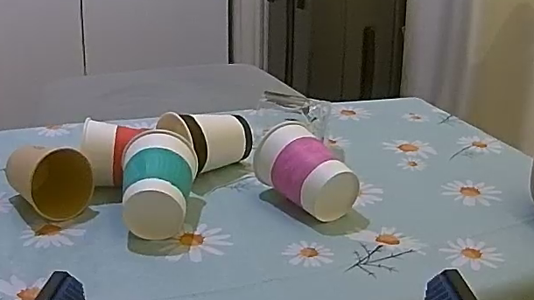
If one sentence says the teal-sleeved cup at pixel [160, 163] is not left of centre and another says the teal-sleeved cup at pixel [160, 163] is not right of centre, which sentence is wrong, the first or the second?

the first

Would the centre of the photo get closer to the teal-sleeved cup at pixel [160, 163] if the teal-sleeved cup at pixel [160, 163] were nudged slightly rightward?

yes

